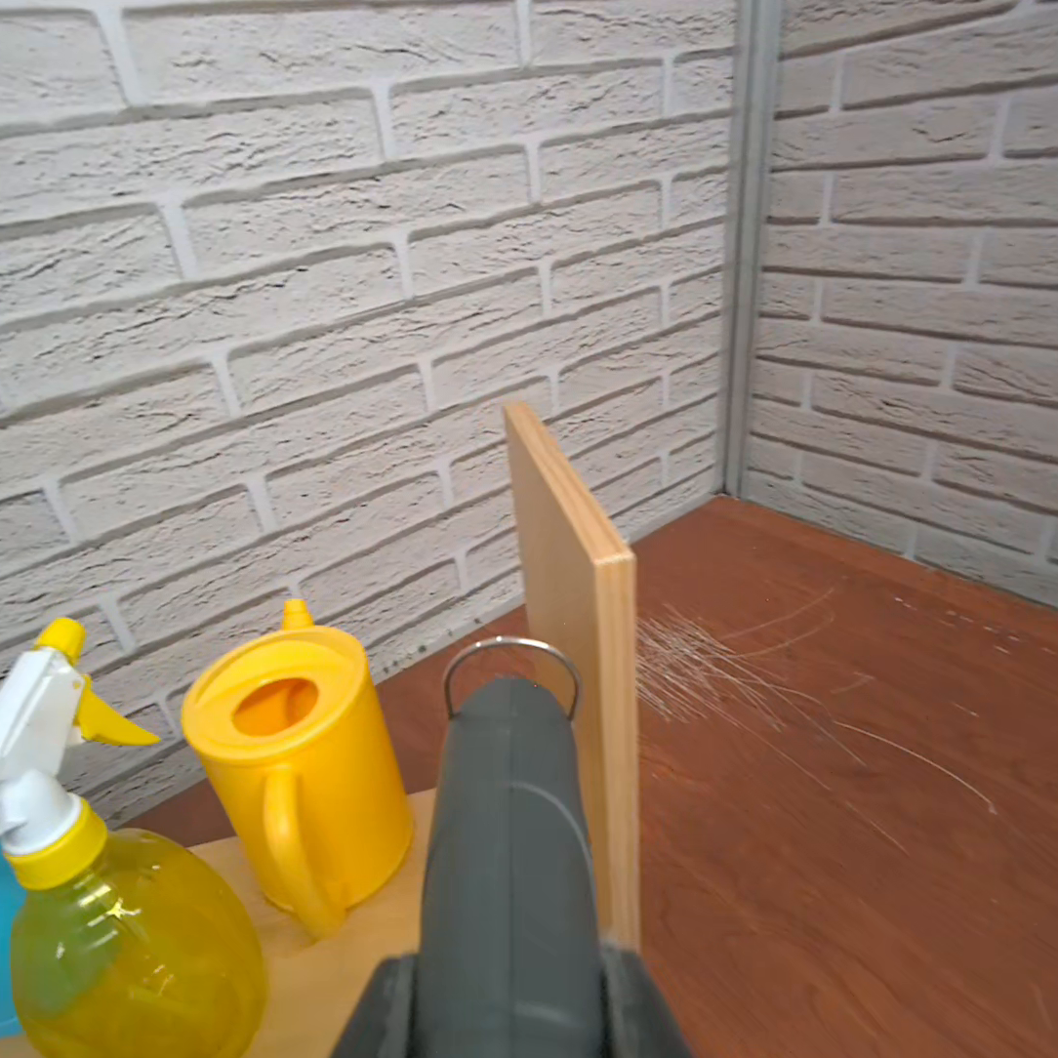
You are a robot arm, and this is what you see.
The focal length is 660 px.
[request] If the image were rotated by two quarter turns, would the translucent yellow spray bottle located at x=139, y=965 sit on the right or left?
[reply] right
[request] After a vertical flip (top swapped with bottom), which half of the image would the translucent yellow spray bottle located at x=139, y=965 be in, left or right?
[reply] left
